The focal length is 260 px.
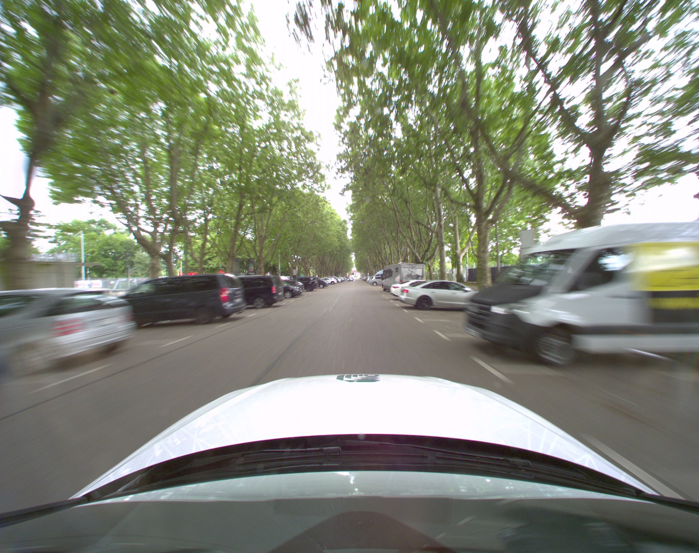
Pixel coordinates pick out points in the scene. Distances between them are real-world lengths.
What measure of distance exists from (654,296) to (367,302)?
12.4 metres

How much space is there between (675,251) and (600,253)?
98 centimetres

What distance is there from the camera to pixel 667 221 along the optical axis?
477cm

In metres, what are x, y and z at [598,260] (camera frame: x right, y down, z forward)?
(4.81, -0.29, 5.16)

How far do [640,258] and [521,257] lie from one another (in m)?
2.03

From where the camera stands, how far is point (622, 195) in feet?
48.0

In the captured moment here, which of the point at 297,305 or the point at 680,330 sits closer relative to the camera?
the point at 680,330

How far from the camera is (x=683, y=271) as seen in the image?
4.61m

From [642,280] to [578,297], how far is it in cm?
116

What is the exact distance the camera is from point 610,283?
4.59 m

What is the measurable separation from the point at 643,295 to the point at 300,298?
1962 centimetres

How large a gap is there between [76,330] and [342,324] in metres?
6.11

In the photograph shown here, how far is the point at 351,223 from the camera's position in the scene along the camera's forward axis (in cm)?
5162

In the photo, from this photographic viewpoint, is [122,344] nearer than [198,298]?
Yes

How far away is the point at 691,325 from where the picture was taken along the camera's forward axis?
177 inches

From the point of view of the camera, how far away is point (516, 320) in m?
4.59

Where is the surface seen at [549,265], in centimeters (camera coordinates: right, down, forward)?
(481, -23, 645)

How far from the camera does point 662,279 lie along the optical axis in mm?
4579

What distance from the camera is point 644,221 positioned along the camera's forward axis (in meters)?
4.74

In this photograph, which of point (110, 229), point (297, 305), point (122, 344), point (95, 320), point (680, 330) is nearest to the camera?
point (680, 330)

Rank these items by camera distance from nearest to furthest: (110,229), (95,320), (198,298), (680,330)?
(680,330) < (95,320) < (198,298) < (110,229)

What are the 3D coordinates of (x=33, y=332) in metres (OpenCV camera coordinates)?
(-5.93, 1.04, 4.83)

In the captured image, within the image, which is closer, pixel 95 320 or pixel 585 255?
pixel 585 255
